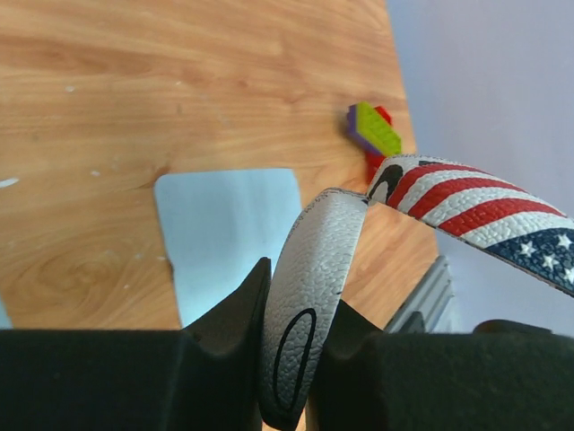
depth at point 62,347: 0.033 metres.
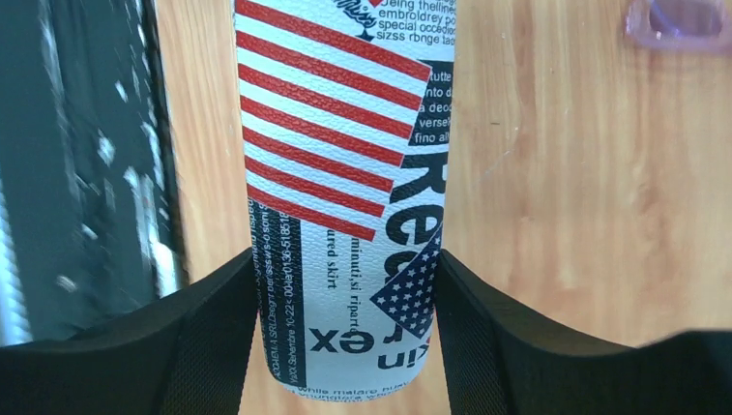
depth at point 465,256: 0.326 metres.
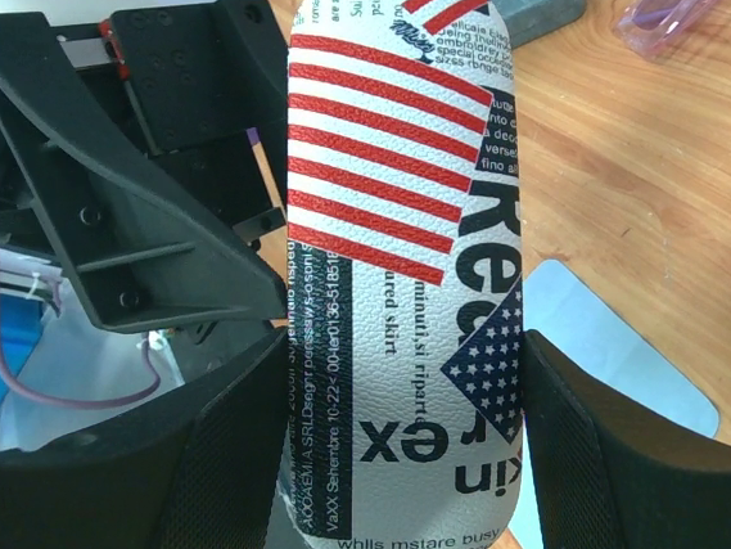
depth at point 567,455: 0.095 metres.
